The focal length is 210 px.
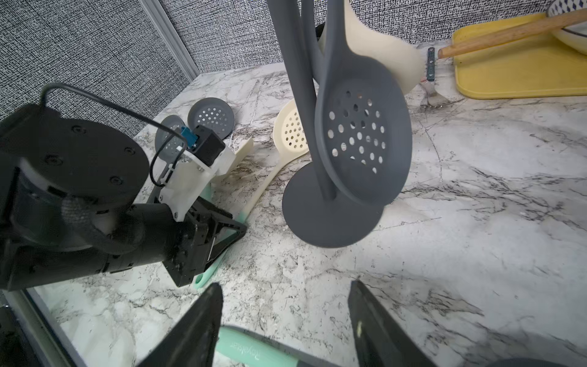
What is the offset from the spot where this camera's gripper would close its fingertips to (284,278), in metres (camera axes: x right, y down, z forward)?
(-0.002, 0.062, 0.153)

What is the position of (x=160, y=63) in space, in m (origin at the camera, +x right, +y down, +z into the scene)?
(-0.463, -0.393, 0.753)

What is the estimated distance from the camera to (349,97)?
5.98 inches

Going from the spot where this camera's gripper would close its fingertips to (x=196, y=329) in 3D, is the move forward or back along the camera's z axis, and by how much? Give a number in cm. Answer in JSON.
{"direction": "back", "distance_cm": 2.5}

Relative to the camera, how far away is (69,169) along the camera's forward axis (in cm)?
11.5

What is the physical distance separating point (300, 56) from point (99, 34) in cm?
78.0

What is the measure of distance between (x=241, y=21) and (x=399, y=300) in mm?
749

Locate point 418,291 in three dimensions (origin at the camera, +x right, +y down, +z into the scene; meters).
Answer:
(0.129, 0.103, 0.200)

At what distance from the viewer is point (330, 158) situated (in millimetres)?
139

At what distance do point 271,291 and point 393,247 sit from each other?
0.484 ft

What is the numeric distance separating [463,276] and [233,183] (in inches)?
13.11

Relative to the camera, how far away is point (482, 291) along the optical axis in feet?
0.610

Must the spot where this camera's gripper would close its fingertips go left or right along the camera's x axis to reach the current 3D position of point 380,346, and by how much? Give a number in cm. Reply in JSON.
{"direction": "right", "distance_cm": 3.0}

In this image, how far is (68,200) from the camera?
11.0cm

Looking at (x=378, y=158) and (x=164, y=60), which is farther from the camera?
(x=164, y=60)

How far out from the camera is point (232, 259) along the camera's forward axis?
28.5cm

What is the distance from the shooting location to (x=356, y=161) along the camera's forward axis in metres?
0.155

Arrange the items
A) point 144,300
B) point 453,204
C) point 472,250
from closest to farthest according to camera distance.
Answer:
point 472,250, point 453,204, point 144,300

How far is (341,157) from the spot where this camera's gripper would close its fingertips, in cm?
9.2

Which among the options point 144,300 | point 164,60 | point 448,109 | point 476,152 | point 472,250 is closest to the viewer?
point 472,250

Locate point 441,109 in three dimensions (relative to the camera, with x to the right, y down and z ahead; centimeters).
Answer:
(25.0, -10.2, 32.8)

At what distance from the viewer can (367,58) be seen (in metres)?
0.149

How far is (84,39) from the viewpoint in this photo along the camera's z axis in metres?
0.577

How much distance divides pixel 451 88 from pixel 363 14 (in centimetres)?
28.1

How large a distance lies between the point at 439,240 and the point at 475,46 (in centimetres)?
31.9

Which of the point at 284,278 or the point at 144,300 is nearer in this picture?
the point at 284,278
